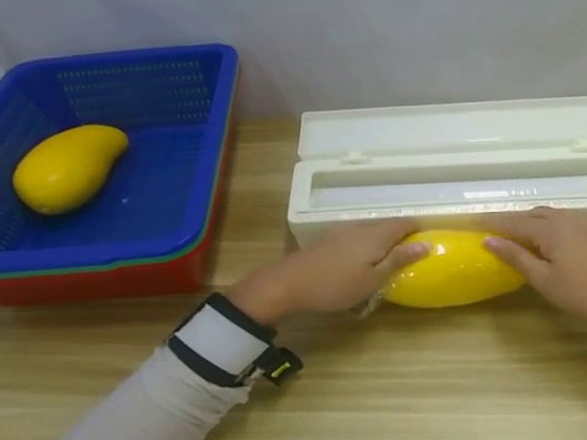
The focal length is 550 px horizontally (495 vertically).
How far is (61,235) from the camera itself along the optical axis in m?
0.61

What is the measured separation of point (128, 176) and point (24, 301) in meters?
0.20

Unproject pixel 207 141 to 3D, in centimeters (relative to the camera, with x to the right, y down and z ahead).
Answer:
(-7.7, -8.0, 52.4)

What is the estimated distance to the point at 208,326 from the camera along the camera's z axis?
377mm

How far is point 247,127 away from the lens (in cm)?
73.0

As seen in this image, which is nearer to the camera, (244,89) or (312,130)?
(312,130)

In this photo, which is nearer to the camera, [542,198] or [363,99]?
[542,198]

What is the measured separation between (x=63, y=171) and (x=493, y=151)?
44.2 cm

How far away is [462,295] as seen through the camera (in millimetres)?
428

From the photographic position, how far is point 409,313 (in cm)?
47.8

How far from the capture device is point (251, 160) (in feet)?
2.23

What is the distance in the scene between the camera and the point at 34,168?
608mm

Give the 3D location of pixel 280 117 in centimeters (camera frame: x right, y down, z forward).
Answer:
(-1.4, -14.6, 72.2)

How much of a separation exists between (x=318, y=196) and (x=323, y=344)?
157mm

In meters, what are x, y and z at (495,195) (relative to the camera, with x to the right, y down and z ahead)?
(0.183, -0.025, 0.481)

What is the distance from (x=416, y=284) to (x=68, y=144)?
16.84 inches

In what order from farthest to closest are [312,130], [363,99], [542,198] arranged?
[363,99] > [312,130] > [542,198]

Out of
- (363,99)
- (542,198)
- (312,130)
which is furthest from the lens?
(363,99)

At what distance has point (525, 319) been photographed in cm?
45.6

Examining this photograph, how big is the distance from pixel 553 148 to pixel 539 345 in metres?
0.21

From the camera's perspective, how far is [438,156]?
0.53 meters

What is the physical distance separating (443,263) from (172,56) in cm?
43.4
